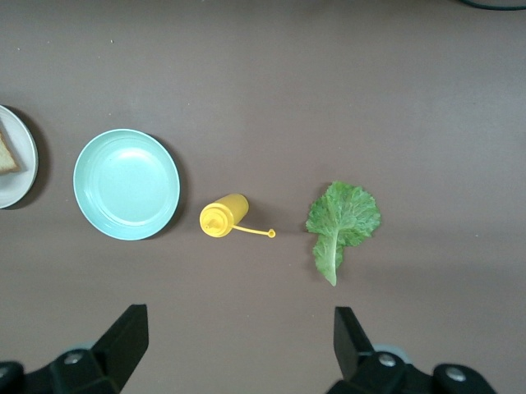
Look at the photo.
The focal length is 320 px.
From the camera's perspective, should a hand pushing the lettuce leaf sideways toward the gripper start on its right or left side? Return JSON.

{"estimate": "right"}

If the picture were rotated 270 degrees clockwise, would the lettuce leaf appear above or below the yellow squeeze bottle @ (x=222, y=215)? Return JSON.

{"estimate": "above"}

